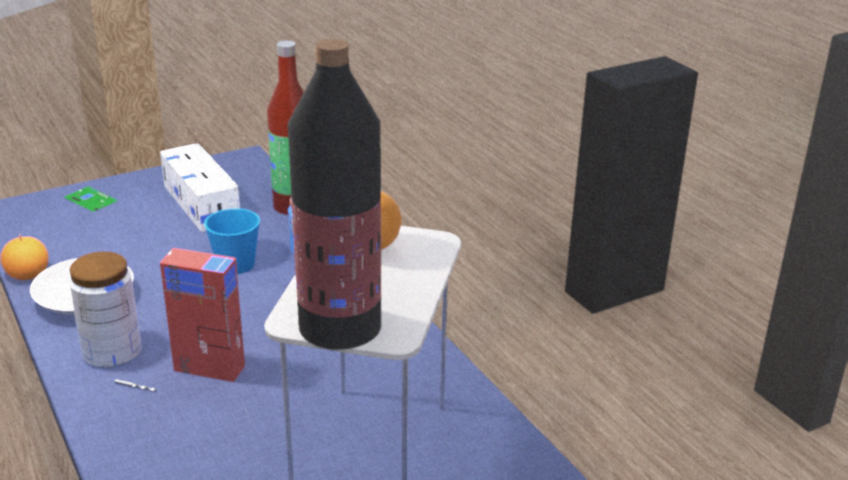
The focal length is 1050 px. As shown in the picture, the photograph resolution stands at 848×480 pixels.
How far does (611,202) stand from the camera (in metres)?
2.564

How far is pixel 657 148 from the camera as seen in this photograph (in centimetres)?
255.8

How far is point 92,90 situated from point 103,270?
2061 millimetres

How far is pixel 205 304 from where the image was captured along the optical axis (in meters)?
1.379

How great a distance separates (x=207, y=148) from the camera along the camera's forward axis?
3.544 metres

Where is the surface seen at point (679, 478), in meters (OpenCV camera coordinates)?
(0.537, 0.501, 2.204)

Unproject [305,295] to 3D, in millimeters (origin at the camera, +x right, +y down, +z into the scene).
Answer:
(-119, 56, 1057)

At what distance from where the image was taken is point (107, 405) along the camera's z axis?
1389mm

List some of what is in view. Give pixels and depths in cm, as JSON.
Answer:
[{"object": "bottle", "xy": [336, 205], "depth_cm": 99.0}, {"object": "box", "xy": [203, 314], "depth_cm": 138.8}]

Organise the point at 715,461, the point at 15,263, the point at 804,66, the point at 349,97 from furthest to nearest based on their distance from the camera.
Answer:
1. the point at 804,66
2. the point at 715,461
3. the point at 15,263
4. the point at 349,97

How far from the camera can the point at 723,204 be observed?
10.695 ft

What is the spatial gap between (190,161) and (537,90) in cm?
237.9

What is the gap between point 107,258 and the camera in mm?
1429

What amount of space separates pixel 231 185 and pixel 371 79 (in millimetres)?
2388

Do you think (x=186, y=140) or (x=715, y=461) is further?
(x=186, y=140)

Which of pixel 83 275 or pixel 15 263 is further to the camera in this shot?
pixel 15 263

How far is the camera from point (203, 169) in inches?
72.12

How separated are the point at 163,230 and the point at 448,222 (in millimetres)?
1440
